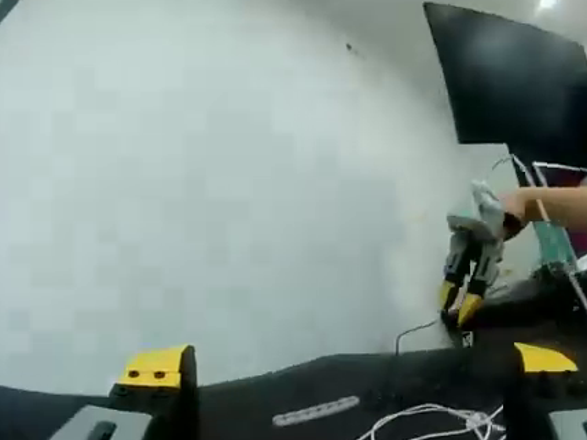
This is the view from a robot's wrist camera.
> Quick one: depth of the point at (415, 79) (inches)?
about 76 inches
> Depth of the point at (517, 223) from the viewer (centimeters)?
about 37 centimeters
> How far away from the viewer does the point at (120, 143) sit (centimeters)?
about 60 centimeters
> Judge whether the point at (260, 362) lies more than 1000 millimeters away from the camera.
no
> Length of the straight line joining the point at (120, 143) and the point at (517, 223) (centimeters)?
about 84 centimeters
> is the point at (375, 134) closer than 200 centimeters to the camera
yes
